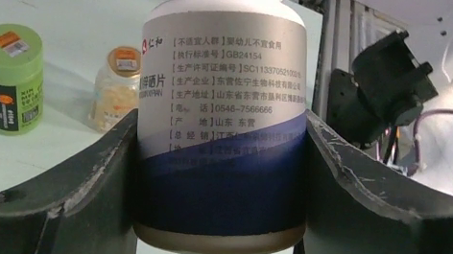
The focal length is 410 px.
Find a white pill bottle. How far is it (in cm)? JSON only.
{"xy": [220, 196], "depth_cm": 10.7}
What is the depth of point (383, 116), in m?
0.47
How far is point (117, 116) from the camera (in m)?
0.41
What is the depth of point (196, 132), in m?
0.11
